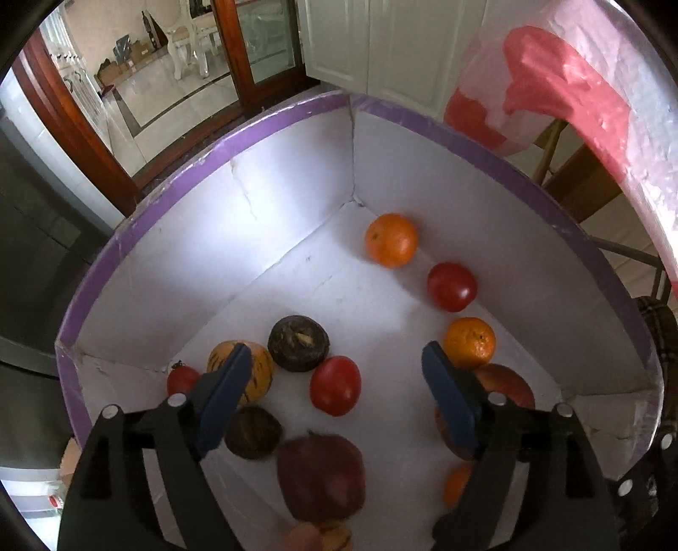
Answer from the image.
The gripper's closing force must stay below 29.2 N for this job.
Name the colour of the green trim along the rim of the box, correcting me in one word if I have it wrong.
Purple
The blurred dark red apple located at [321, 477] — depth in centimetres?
11.0 cm
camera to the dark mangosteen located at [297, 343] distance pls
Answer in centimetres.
16.0 cm
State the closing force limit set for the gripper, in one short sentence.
The closing force must stay below 29.2 N.
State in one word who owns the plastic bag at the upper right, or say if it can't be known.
Unknown
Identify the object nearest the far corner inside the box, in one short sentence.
It is a round orange citrus fruit.
